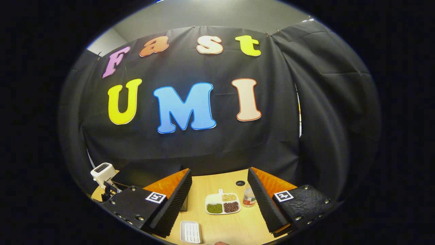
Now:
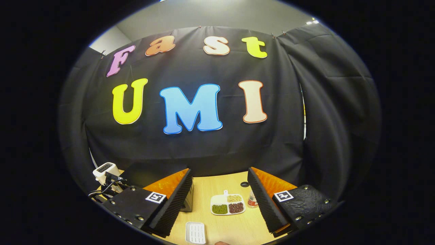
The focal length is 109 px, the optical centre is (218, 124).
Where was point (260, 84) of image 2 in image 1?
[254, 82]
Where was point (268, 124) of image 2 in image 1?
[263, 122]
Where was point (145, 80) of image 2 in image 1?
[139, 80]
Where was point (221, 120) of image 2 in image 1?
[215, 119]
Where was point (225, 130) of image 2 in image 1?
[219, 128]
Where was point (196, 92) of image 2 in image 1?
[190, 91]
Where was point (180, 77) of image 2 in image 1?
[173, 76]
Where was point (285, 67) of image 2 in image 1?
[279, 65]
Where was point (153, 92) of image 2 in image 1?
[147, 92]
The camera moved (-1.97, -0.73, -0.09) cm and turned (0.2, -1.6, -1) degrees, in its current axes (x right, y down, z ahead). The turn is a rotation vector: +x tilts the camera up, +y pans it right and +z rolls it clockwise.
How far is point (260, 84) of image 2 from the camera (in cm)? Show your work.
Same point in image 1: (254, 82)
Lens distortion: too large to triangulate
Depth by eye ≈ 61.9 cm
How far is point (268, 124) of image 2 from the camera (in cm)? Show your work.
Same point in image 1: (263, 122)
Lens distortion: too large to triangulate
Depth by eye ≈ 64.5 cm
